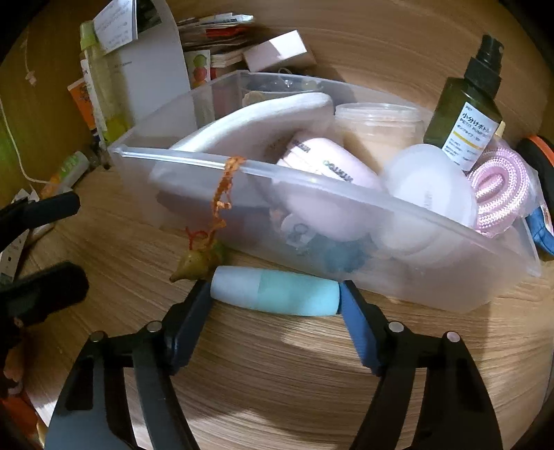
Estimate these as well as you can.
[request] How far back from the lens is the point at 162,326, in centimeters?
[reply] ~7.1 cm
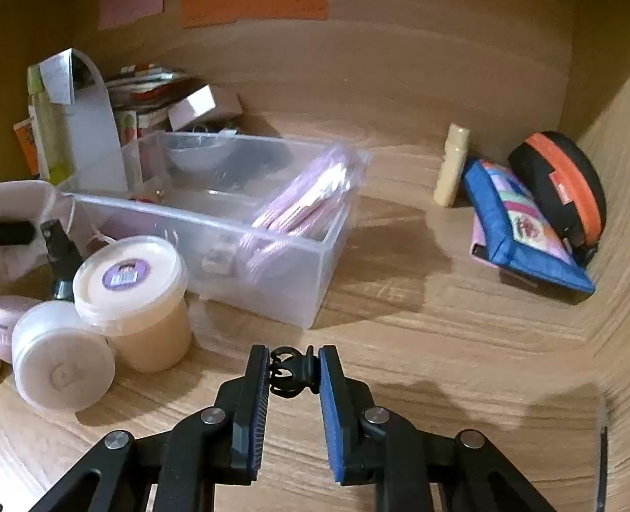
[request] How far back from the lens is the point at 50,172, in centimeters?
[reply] ~32.6 cm
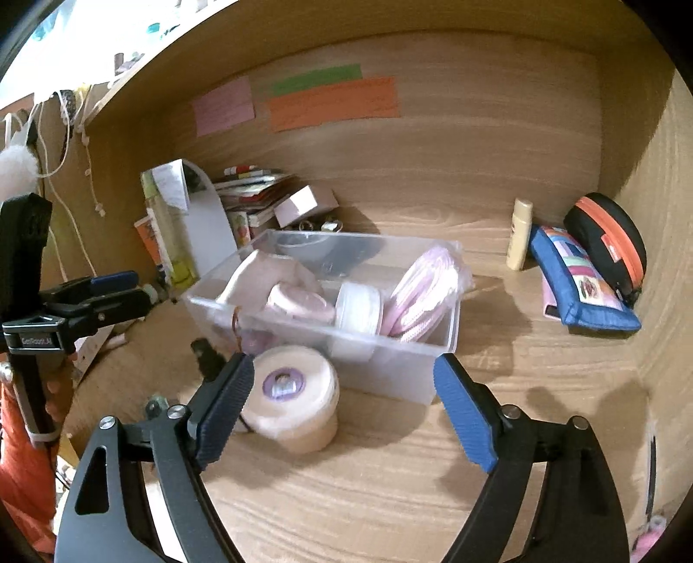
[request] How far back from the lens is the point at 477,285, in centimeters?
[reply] ~32.1 cm
